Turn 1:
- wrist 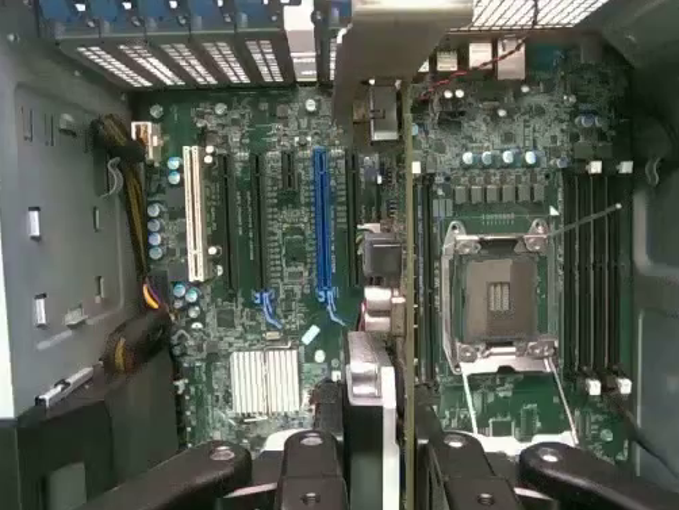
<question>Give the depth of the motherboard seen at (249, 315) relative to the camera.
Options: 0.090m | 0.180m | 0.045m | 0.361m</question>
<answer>0.361m</answer>
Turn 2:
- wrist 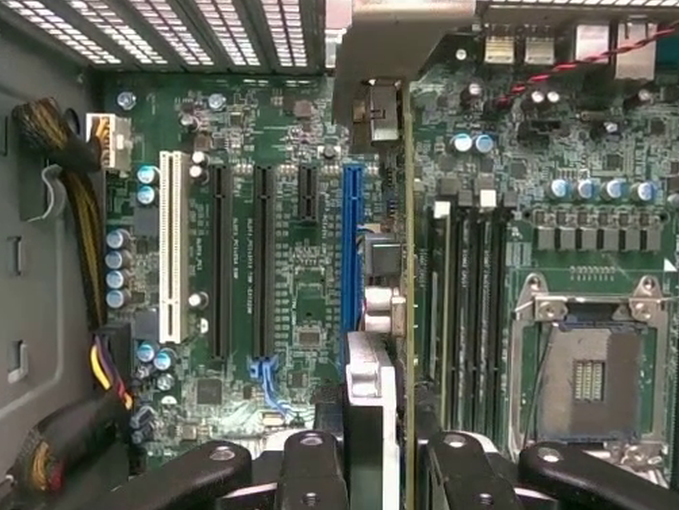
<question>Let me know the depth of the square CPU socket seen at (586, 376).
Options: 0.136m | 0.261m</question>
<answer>0.261m</answer>
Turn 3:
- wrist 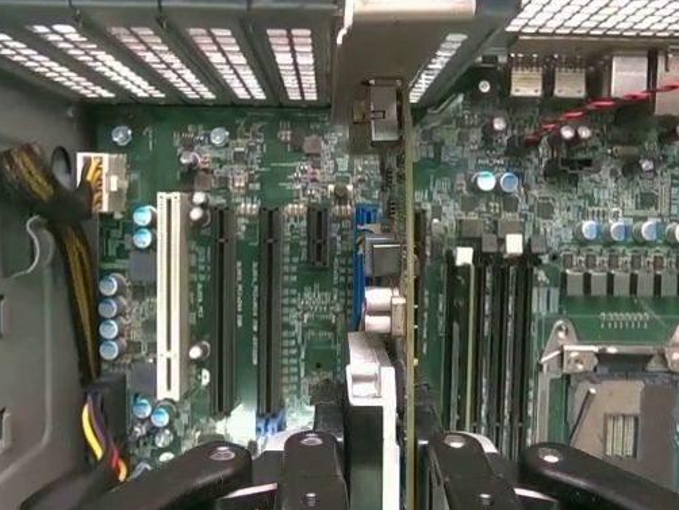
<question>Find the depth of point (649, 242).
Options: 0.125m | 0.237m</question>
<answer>0.237m</answer>
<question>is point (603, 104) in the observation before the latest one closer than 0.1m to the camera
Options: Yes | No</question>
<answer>No</answer>
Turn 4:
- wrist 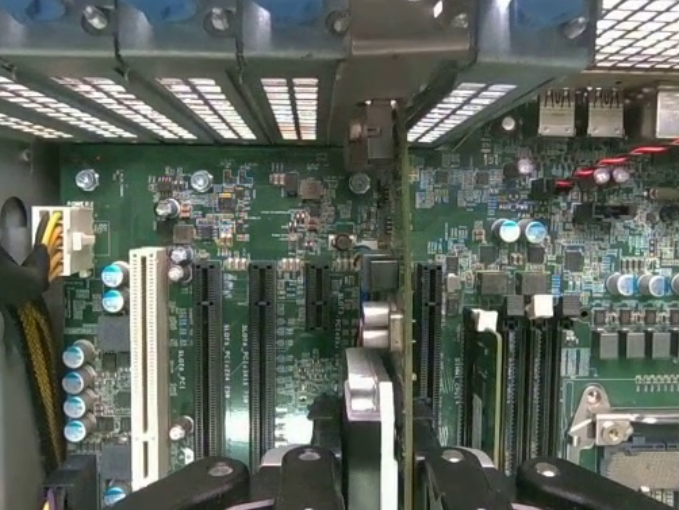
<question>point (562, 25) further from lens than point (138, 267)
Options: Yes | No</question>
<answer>No</answer>
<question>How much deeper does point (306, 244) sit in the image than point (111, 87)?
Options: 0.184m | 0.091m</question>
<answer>0.091m</answer>
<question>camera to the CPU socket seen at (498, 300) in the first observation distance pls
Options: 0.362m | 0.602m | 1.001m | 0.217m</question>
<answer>0.362m</answer>
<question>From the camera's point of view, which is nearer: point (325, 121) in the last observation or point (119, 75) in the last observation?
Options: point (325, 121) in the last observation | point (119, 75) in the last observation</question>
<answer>point (119, 75) in the last observation</answer>
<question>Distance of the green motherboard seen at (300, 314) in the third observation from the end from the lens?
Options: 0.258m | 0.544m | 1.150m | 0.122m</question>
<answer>0.258m</answer>
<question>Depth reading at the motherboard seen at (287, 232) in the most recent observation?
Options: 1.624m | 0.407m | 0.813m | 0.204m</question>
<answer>0.204m</answer>
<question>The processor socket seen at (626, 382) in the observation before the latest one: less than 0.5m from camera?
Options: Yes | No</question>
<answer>Yes</answer>
